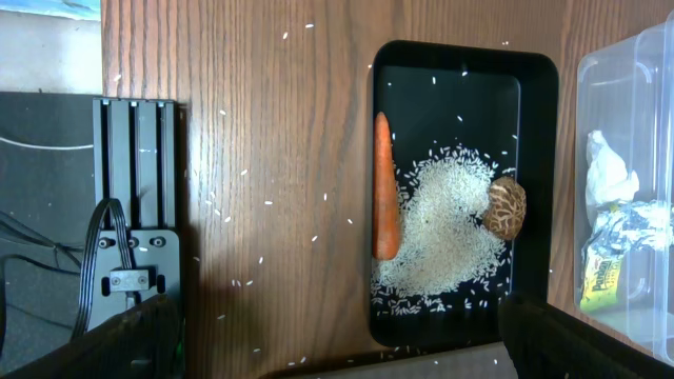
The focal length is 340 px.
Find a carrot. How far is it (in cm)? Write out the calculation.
Location: (387, 217)
Endpoints: (386, 259), (387, 122)
Size in the image = √((387 - 386)² + (259 - 122)²) = 137 px
Actual size ≈ 12.5 cm
Depth = focal length × actual size / size in the image = 340 × 12.5 / 137 = 31.0 cm
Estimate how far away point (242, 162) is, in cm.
30.6
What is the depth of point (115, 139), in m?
0.264
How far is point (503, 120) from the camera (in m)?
0.353
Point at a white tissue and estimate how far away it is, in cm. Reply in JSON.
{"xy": [612, 185], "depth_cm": 36.3}
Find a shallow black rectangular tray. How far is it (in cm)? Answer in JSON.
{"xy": [438, 82], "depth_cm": 33.5}
